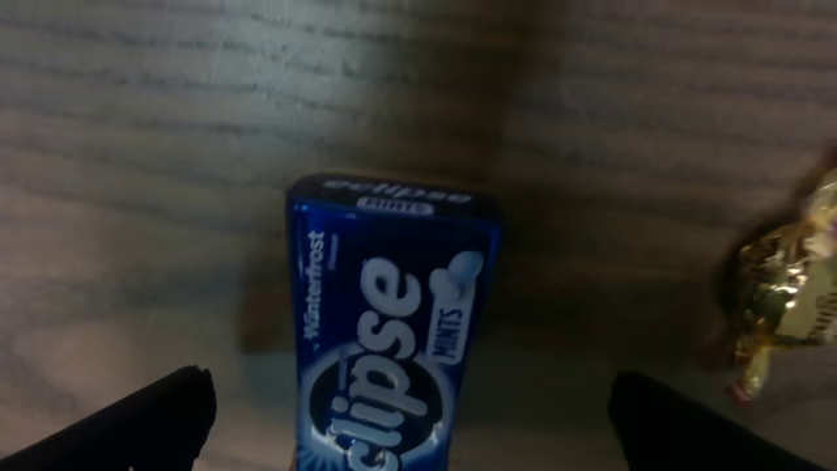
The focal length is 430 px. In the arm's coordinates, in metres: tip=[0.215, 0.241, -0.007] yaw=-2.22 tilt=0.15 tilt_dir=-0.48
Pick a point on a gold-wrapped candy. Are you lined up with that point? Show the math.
Gold-wrapped candy: pixel (785, 280)
Spot straight below the gripper: (417, 371)
Error right in the image: about 0.075 m
Error up in the image: about 0.027 m
Image right, in the arm's axes = (cos(yaw), sin(yaw)) = (cos(-2.22), sin(-2.22)) = (-0.605, -0.797)
Image up, in the arm's axes = (-sin(yaw), cos(yaw)) = (0.797, -0.605)
Move = error right * image right + error up * image up = 0.075 * (-0.605, -0.797) + 0.027 * (0.797, -0.605) = (-0.024, -0.076) m
Goal = tip + move = (0.215, 0.241) + (-0.024, -0.076) = (0.191, 0.165) m
Length of the move = sqrt((-0.024)^2 + (-0.076)^2) = 0.080 m
Lined up (within 0.02 m)? 0.080 >= 0.02, so no
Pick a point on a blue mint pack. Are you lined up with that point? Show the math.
Blue mint pack: pixel (390, 329)
Spot straight below the gripper: (417, 371)
Error right in the image: about -0.005 m
Error up in the image: about 0.020 m
Image right, in the arm's axes = (cos(yaw), sin(yaw)) = (cos(-2.22), sin(-2.22)) = (-0.605, -0.797)
Image up, in the arm's axes = (-sin(yaw), cos(yaw)) = (0.797, -0.605)
Move = error right * image right + error up * image up = -0.005 * (-0.605, -0.797) + 0.020 * (0.797, -0.605) = (0.019, -0.008) m
Goal = tip + move = (0.215, 0.241) + (0.019, -0.008) = (0.234, 0.233) m
Length of the move = sqrt(0.019^2 + (-0.008)^2) = 0.021 m
Lined up (within 0.02 m)? 0.021 >= 0.02, so no
